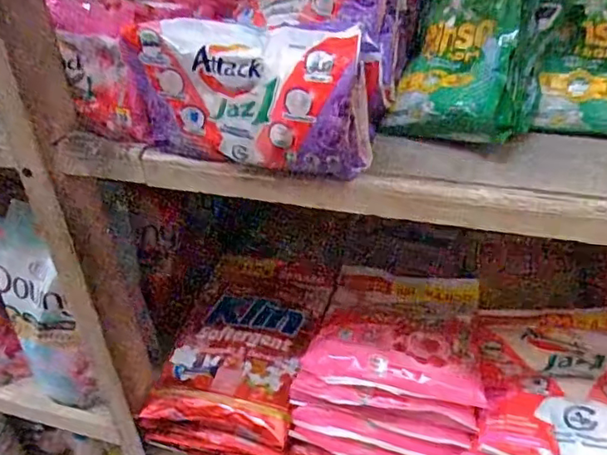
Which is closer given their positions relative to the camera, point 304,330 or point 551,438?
point 551,438

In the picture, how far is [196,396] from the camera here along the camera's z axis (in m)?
0.537

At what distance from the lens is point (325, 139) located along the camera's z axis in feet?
1.017

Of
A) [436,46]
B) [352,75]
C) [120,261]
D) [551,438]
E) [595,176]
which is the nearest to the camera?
[352,75]

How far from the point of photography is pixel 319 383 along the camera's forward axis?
48.5 centimetres

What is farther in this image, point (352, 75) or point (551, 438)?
point (551, 438)

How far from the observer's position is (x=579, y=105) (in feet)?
1.213

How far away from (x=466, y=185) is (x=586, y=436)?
0.866ft

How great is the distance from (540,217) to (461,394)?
21.3 centimetres

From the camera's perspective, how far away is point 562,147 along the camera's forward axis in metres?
0.364

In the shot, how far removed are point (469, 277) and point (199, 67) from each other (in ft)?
1.510

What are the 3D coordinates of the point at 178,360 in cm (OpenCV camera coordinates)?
(-13.4, 14.3, 59.0)

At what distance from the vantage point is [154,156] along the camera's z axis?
384 mm

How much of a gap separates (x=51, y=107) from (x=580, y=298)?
1.808 feet

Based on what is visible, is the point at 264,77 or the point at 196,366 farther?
the point at 196,366

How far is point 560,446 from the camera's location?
17.26 inches

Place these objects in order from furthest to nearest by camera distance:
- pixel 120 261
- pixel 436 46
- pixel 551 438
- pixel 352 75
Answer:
pixel 120 261 → pixel 551 438 → pixel 436 46 → pixel 352 75

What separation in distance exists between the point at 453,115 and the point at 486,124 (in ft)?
0.069

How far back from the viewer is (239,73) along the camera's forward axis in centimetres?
31.1

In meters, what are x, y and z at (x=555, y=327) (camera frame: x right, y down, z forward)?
(0.265, 0.105, 0.578)

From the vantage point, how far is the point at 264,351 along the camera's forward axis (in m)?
0.568

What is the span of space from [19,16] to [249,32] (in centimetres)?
16.8

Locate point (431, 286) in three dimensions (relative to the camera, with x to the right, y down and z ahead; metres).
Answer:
(0.154, 0.071, 0.659)
